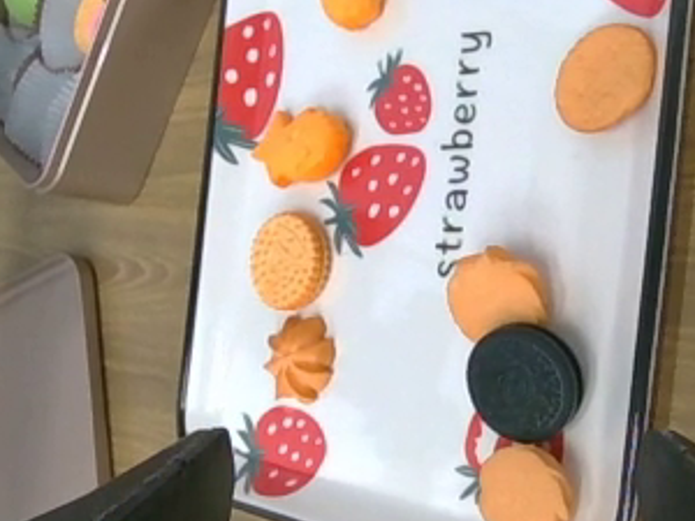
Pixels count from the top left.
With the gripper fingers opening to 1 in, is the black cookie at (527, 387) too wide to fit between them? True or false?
True.

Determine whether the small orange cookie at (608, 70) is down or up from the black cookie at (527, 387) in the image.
Up.

